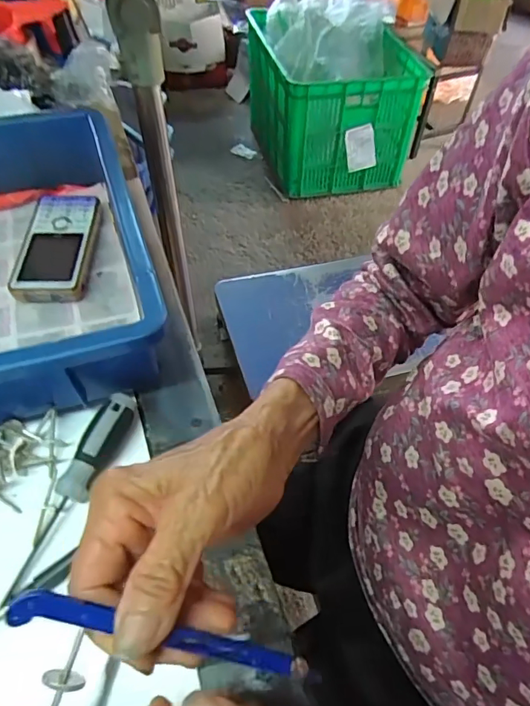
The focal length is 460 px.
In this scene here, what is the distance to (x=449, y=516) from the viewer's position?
0.817ft

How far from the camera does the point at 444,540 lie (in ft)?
0.847

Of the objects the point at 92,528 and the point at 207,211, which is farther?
the point at 207,211

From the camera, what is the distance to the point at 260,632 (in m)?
0.249

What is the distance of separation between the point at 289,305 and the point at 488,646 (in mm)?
1053

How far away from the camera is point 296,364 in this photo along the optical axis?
0.267 metres

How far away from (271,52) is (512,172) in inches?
77.01

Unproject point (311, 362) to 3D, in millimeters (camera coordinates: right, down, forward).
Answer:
(28, 7, 271)

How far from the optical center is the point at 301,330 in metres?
1.176

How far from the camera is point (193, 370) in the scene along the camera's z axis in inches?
14.42

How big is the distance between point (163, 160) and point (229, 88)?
1973 millimetres

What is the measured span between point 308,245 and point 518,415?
57.94 inches

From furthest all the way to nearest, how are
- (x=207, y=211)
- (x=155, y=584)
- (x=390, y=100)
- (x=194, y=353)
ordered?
(x=207, y=211)
(x=390, y=100)
(x=194, y=353)
(x=155, y=584)

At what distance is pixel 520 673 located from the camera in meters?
0.204

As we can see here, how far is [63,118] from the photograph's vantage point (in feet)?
1.538

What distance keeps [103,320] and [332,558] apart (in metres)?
0.300

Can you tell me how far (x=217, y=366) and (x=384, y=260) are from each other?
34.36 inches

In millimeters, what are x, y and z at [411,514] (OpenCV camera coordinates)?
(91, 101, 270)

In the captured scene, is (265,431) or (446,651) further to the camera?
(446,651)

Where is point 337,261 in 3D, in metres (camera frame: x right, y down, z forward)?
(0.210, -0.246, 1.334)

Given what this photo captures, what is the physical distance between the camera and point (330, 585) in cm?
41.4

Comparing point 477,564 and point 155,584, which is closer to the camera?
point 155,584

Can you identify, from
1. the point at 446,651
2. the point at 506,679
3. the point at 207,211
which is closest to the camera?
the point at 506,679
